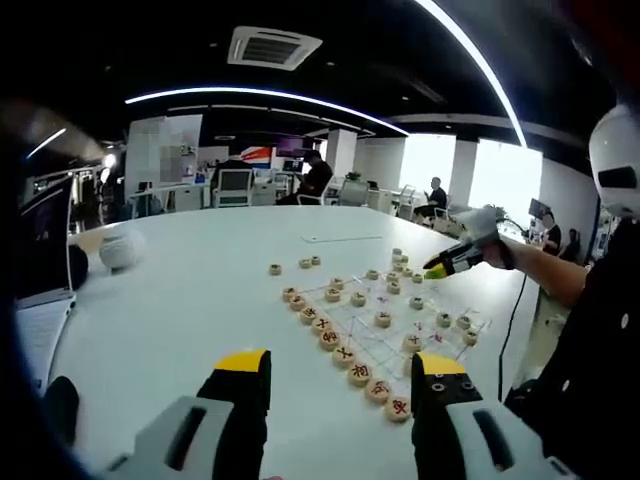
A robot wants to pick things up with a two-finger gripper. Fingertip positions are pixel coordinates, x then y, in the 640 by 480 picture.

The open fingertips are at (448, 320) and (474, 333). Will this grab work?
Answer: No

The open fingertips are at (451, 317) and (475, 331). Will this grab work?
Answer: Yes

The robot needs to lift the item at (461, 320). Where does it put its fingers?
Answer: [[451, 318], [474, 330]]

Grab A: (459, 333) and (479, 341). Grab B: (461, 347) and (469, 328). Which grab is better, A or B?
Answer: A

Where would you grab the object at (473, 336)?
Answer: [[458, 332], [480, 345]]

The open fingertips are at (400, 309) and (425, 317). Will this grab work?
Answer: No

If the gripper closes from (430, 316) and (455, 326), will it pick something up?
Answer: Yes

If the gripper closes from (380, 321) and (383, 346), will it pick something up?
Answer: No

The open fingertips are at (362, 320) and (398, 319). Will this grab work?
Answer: Yes

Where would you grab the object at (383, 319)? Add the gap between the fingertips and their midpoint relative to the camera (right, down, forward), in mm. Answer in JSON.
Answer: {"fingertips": [[367, 316], [397, 325]], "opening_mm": 47, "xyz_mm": [70, 94, 302]}

